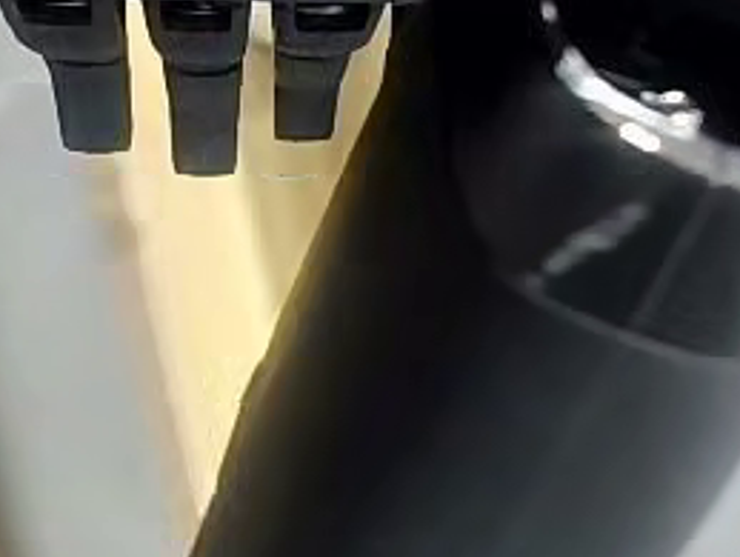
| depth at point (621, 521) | 67 millimeters. |
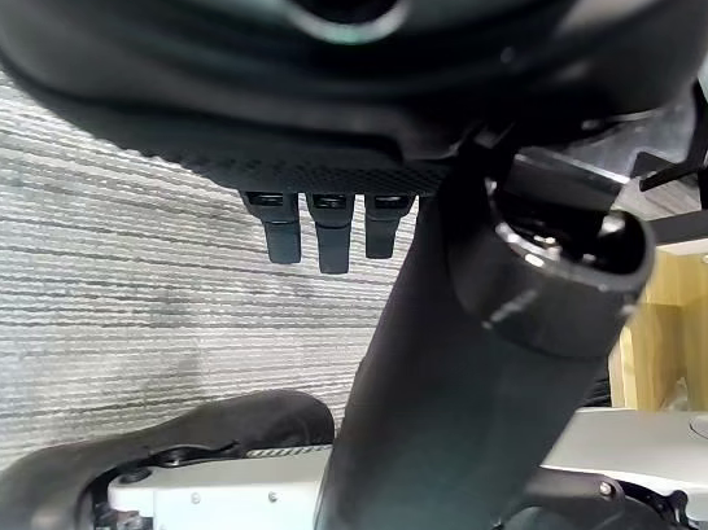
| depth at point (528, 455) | 65 millimeters. |
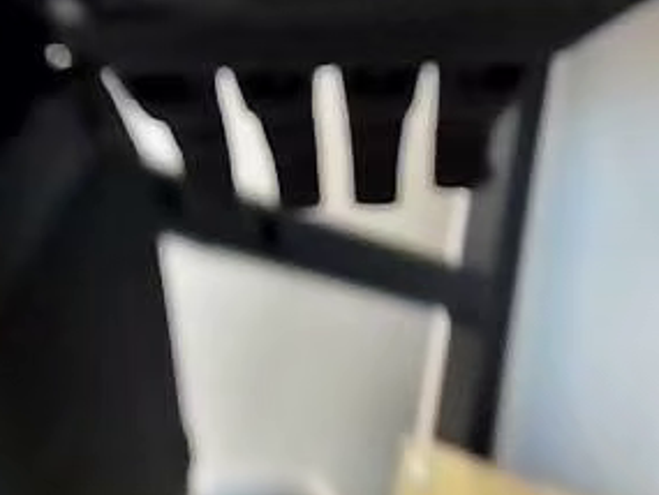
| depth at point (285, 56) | 69 millimeters. |
